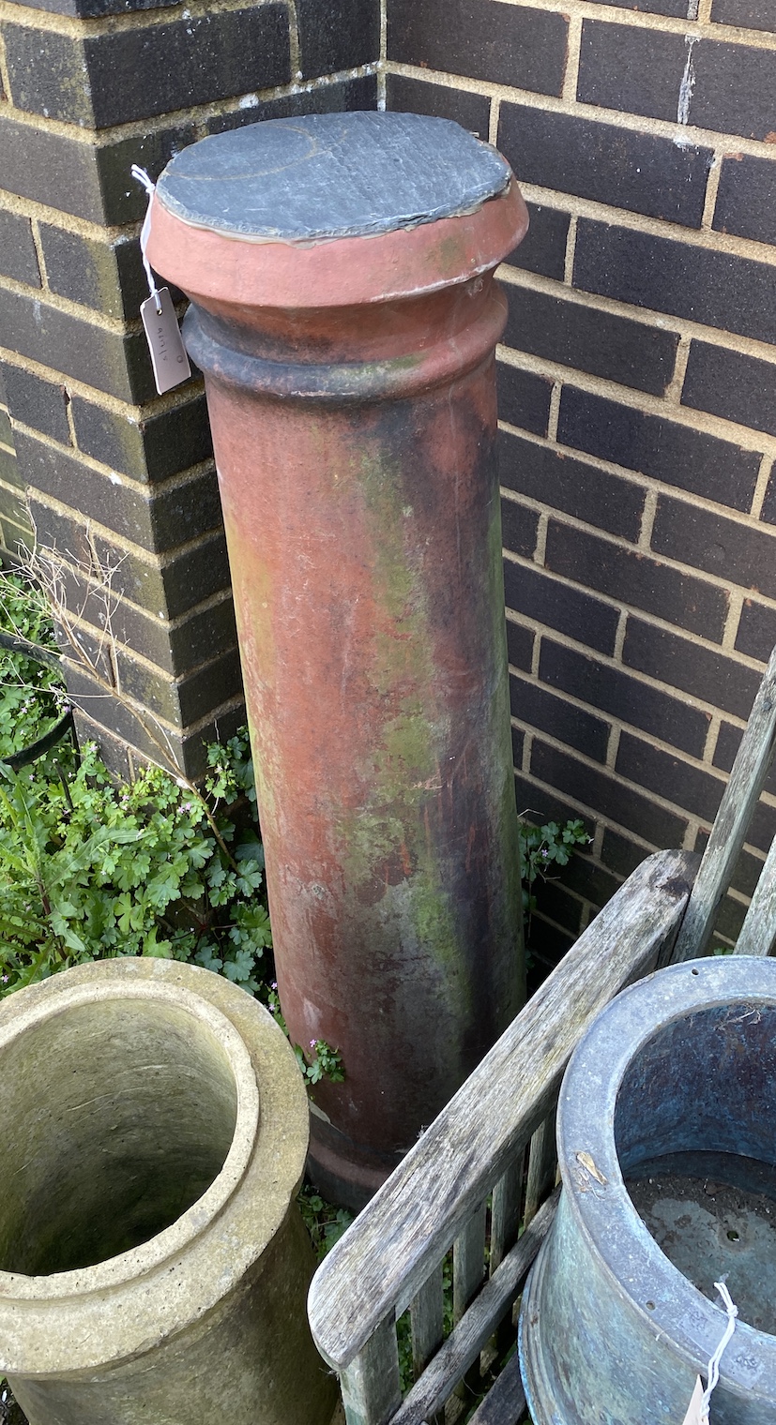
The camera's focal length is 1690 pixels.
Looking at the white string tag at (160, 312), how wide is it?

0.03m

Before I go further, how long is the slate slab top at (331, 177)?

0.25m

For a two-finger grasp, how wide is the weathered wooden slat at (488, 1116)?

0.06m

